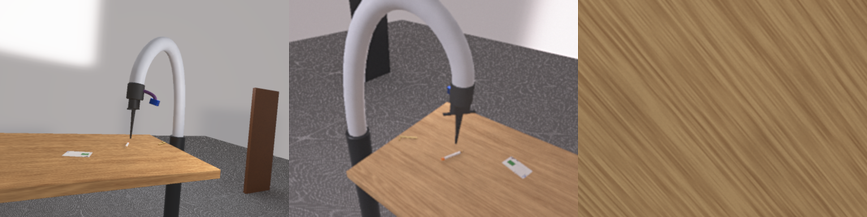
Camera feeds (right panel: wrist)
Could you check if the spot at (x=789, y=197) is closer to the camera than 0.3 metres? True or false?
True

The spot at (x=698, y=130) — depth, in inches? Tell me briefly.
The camera is separated from the spot at (x=698, y=130) by 7.6 inches.

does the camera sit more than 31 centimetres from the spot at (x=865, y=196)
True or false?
False

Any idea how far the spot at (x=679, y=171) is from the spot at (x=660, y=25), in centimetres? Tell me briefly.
The spot at (x=679, y=171) and the spot at (x=660, y=25) are 6.2 centimetres apart.

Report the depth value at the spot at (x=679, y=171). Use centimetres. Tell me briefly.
Seen from the camera, the spot at (x=679, y=171) lies at a depth of 19.8 centimetres.

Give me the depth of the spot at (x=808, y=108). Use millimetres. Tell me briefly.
In camera coordinates, the spot at (x=808, y=108) has a depth of 189 millimetres.

